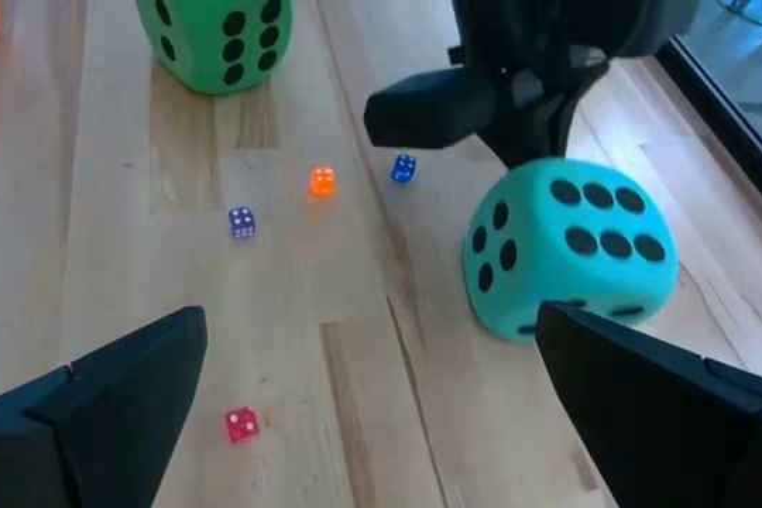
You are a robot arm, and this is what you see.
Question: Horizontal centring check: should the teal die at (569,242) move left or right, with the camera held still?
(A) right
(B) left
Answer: B

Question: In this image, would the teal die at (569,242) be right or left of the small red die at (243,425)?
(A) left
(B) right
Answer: B

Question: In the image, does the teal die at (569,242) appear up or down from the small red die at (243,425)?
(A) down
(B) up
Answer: B

